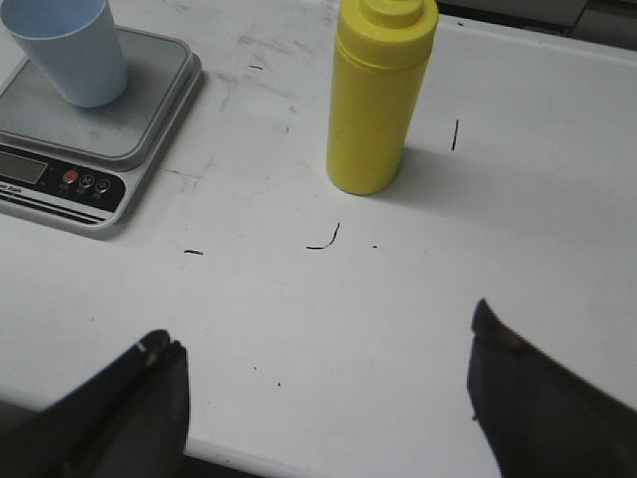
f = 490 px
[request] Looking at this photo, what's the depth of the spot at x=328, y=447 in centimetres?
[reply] The distance from the camera to the spot at x=328, y=447 is 32.6 cm.
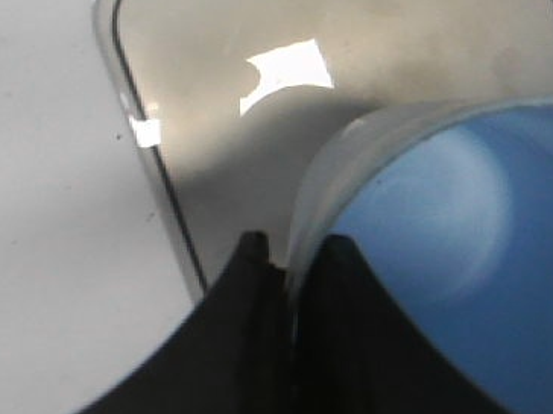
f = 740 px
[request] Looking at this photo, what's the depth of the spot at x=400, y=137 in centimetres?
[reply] The distance from the camera to the spot at x=400, y=137 is 17.2 cm.
